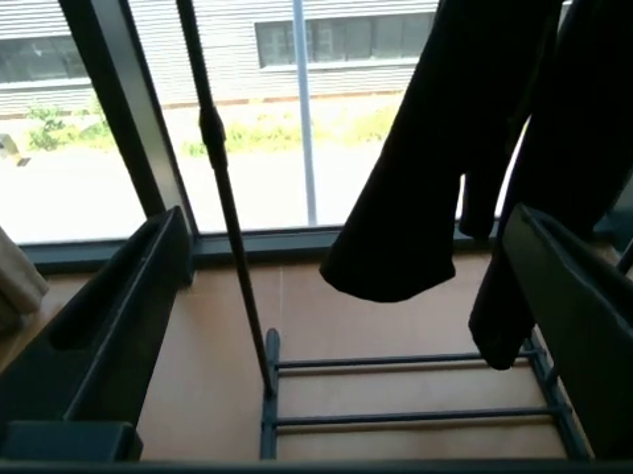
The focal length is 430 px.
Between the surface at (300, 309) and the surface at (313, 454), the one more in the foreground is the surface at (313, 454).
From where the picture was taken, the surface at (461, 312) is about 134.4 centimetres away.
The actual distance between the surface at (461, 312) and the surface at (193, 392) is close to 84.5 centimetres.
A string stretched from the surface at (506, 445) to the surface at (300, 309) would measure 69.2 centimetres.
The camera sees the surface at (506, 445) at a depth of 103.7 centimetres.
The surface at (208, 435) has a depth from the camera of 112.7 centimetres.
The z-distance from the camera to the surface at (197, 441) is 111.5 centimetres.
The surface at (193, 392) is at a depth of 122.6 centimetres.
